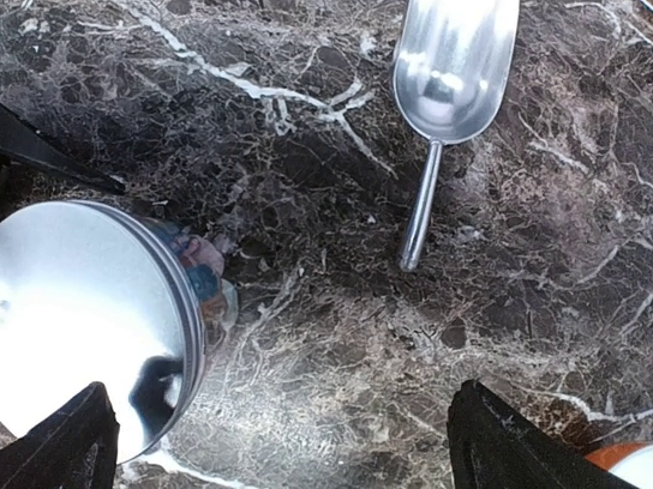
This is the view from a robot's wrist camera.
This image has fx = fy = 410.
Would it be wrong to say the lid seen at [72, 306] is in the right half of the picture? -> yes
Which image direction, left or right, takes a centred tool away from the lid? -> right
